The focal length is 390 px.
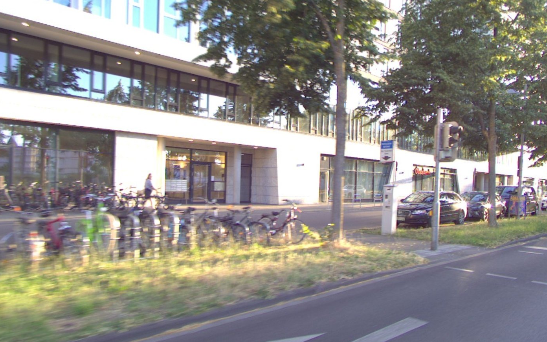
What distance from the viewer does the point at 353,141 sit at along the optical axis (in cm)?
3138

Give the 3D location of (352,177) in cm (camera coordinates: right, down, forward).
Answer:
(638, 54, 3255)

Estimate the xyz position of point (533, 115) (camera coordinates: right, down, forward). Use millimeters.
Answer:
(12858, -2631, 20689)

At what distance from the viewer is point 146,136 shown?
63.8 feet

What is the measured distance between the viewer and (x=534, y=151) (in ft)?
79.4

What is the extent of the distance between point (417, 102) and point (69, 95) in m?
14.6

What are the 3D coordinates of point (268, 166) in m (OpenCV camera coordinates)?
(-0.41, -0.30, 26.30)

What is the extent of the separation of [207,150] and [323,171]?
34.5ft

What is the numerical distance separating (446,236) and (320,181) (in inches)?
874

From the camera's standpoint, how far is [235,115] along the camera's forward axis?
76.7ft

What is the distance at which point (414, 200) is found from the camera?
647 inches

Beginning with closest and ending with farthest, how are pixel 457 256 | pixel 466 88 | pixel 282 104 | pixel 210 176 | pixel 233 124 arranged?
pixel 457 256, pixel 282 104, pixel 466 88, pixel 233 124, pixel 210 176

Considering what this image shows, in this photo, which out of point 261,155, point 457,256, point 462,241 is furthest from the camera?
point 261,155

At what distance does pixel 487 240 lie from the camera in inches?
453

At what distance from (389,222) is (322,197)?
18.0m

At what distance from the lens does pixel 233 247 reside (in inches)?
336

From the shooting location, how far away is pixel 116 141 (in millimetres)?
18388

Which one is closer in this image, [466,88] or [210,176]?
[466,88]

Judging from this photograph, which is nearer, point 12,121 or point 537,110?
point 12,121

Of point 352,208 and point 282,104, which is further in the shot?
point 352,208

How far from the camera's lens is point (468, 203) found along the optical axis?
20023 millimetres

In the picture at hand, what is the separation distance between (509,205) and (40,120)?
1000 inches

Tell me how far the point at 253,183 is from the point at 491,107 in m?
15.1
